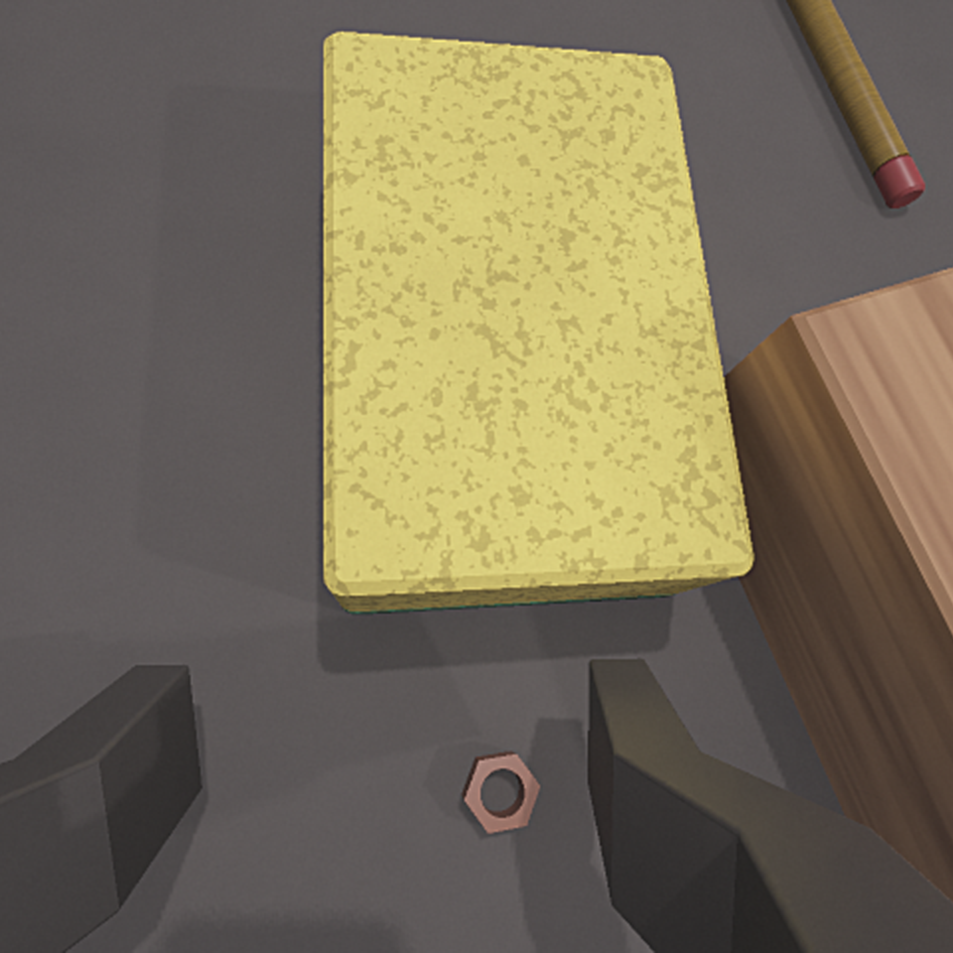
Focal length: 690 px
The left/right gap between the gripper fingers and the block @ 948,604 measures 0.086 m right.
From the lens, the pen @ 858,102 is about 0.195 m away.
The separation between the fingertips and the sponge @ 517,334 measures 0.072 m.
To be level with the nut @ 521,801, the gripper must still advance 0.011 m.
